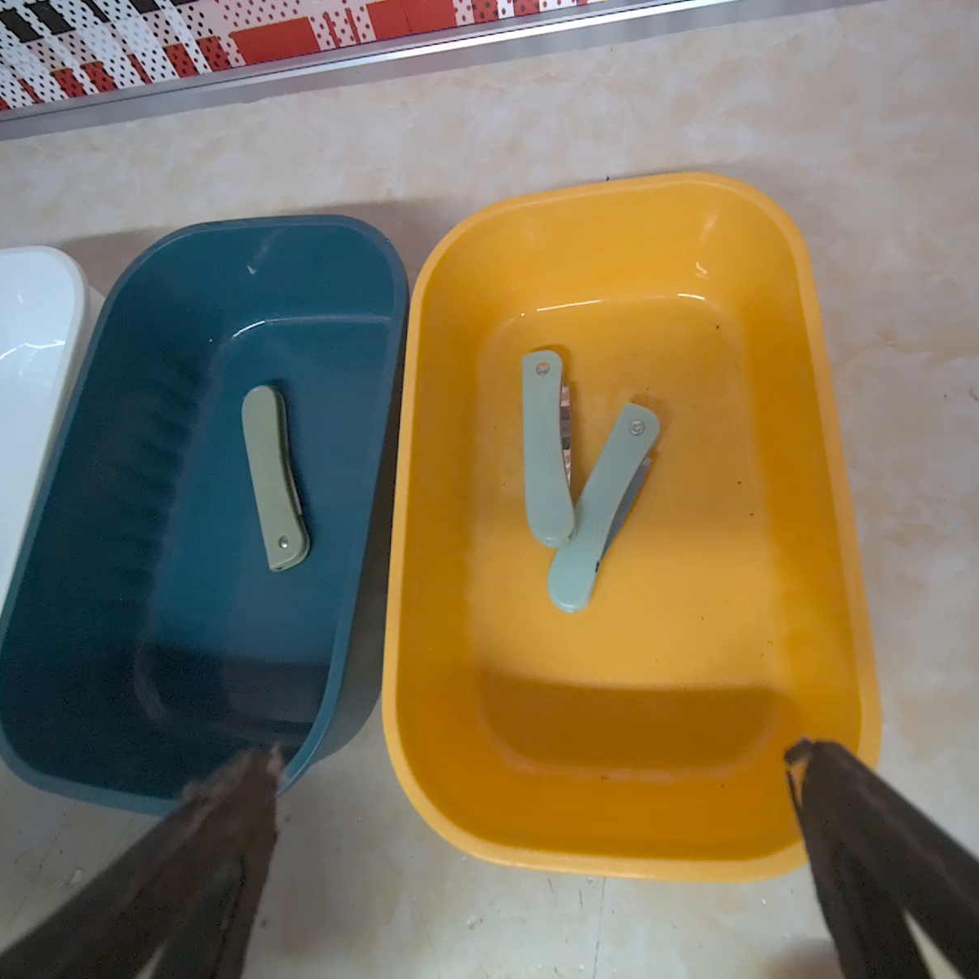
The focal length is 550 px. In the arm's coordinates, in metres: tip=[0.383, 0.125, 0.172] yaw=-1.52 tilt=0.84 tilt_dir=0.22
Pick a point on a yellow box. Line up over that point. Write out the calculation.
Yellow box: at (588, 739)
Going straight down, the gripper lands at: (597, 741)
Offset right in the image ≈ -0.004 m
Offset up in the image ≈ 0.001 m
Image right, in the arm's axes = (cos(yaw), sin(yaw)) = (cos(-1.52), sin(-1.52)) = (0.051, -0.999)
Image up, in the arm's axes = (-sin(yaw), cos(yaw)) = (0.999, 0.051)
Move = offset right * image right + offset up * image up = -0.004 * (0.051, -0.999) + 0.001 * (0.999, 0.051) = (0.001, 0.004) m
Goal = tip + move = (0.383, 0.125) + (0.001, 0.004) = (0.384, 0.129) m
Distance to move = sqrt(0.001^2 + 0.004^2) = 0.004 m
Lined up to begin with (within 0.02 m)? 0.004 < 0.02, so yes
